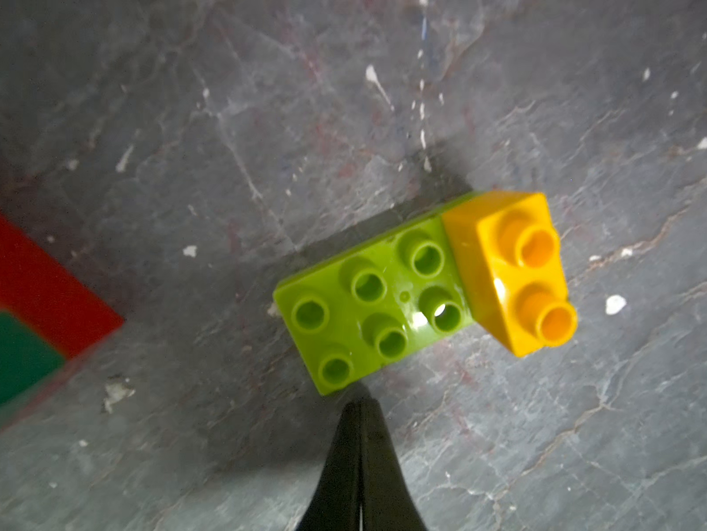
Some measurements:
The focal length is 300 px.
quick check: the surface at x=604, y=374 or the lime-green brick at x=365, y=298 closer to cam? Answer: the lime-green brick at x=365, y=298
Camera-to-surface at x=332, y=126 range? Answer: 7.9 cm
Would the surface at x=564, y=327 be farther from the viewpoint than the surface at x=186, y=379? (yes/no) Answer: no
What's the distance from my viewpoint to the surface at x=572, y=256? Answer: 9.4 cm
How far from the camera would you say the surface at x=475, y=459 is? Answer: 10.7 cm
Please report the distance between the lens and the surface at x=12, y=203. Answer: 7.5 cm
Could you work out the distance between the surface at x=12, y=203 and the lime-green brick at x=365, y=298? Answer: 9.1 cm
